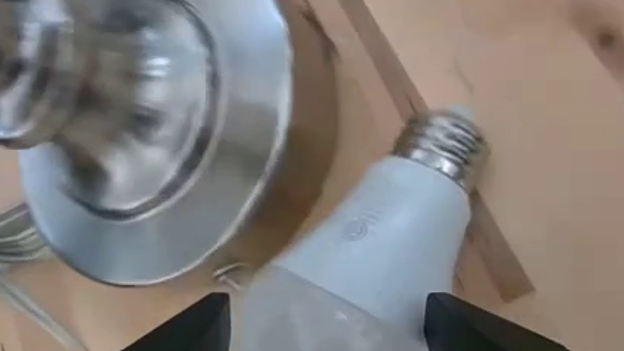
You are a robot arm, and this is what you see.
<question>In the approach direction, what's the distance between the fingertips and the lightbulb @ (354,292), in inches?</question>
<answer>0.3 inches</answer>
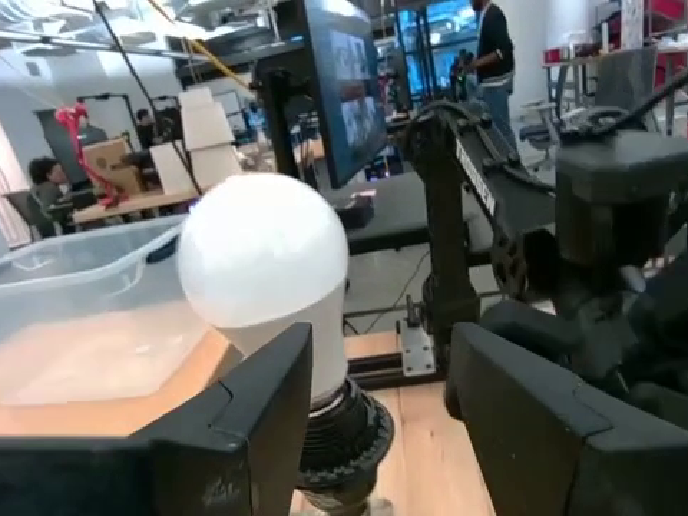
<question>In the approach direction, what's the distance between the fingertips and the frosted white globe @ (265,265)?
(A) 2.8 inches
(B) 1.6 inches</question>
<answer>B</answer>
